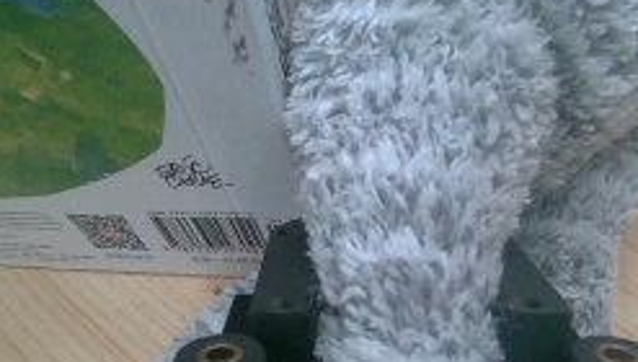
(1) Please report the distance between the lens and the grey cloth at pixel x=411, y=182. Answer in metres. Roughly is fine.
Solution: I'd say 0.07 metres.
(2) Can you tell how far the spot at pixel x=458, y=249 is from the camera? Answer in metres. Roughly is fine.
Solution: About 0.07 metres.
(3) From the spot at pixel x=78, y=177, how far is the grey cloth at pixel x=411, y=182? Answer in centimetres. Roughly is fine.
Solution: Roughly 7 centimetres.
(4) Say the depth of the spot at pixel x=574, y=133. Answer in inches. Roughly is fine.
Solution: I'd estimate 3 inches.
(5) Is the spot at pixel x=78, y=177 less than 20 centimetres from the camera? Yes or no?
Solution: Yes
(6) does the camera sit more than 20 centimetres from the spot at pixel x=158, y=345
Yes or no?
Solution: No
